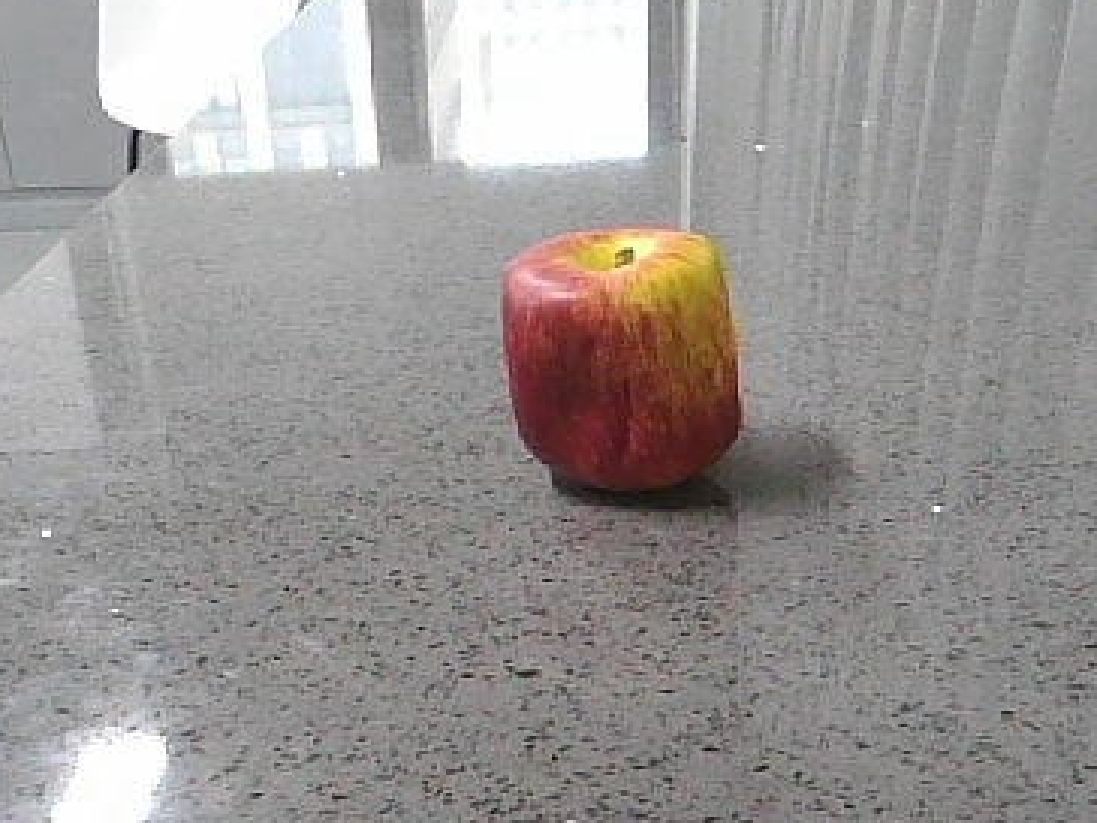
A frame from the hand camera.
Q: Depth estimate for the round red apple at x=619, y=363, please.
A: 38.6 cm
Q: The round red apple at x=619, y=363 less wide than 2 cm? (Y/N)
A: N
